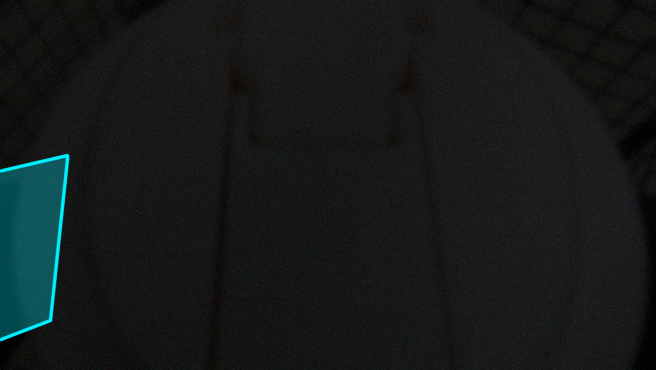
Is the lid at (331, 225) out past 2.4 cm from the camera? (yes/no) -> Yes
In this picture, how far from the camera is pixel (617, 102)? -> It's about 30.7 cm away.
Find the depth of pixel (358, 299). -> Around 5.2 cm.
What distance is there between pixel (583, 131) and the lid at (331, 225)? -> Straight line: 3.6 cm.
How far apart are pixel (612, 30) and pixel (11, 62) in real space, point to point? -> roughly 35.2 cm
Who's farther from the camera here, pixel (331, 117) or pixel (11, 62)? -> I think pixel (11, 62).
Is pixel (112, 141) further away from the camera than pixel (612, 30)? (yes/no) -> No
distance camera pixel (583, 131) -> Roughly 7.1 cm.
